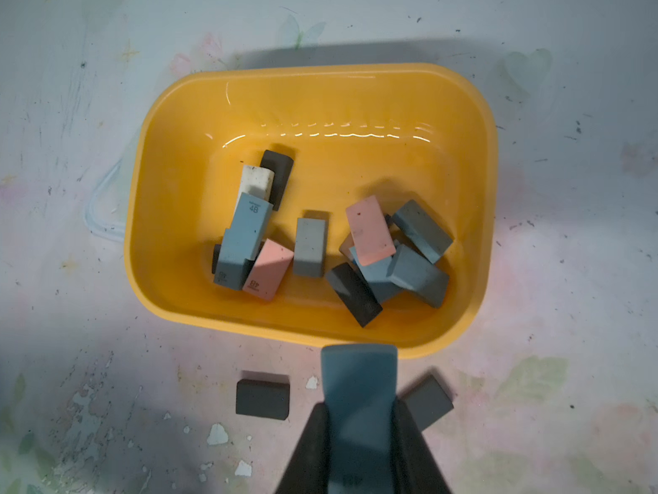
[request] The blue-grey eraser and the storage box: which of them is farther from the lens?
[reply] I think the storage box.
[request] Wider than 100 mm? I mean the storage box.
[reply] Yes.
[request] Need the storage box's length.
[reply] Around 247 mm long.
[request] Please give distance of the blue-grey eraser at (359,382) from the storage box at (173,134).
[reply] About 233 mm.
